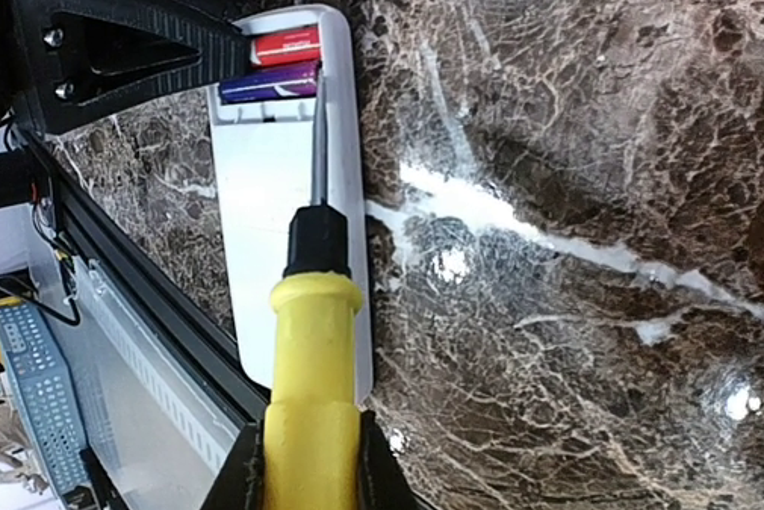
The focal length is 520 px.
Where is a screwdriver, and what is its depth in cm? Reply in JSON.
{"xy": [310, 507], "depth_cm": 6.9}
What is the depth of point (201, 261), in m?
0.253
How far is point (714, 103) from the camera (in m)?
0.079
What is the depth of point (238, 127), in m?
0.169
